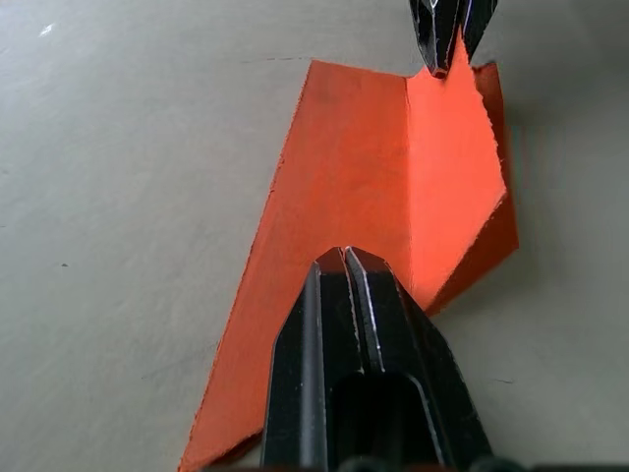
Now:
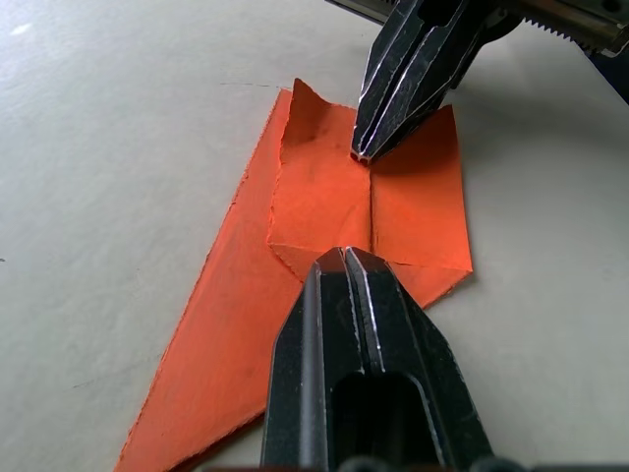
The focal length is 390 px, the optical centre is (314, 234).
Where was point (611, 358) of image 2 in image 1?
out of view
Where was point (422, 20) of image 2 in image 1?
out of view
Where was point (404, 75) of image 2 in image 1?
moved
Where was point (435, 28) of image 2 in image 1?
out of view
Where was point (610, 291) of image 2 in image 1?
out of view
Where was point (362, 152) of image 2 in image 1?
moved
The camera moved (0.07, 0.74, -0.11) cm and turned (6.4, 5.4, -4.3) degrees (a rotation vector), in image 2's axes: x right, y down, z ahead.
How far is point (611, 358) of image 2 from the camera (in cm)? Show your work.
Same point in image 1: out of view, so can't triangulate
Depth: about 9.7 cm
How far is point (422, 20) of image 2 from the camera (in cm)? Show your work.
Same point in image 1: out of view, so can't triangulate
Depth: about 12.7 cm
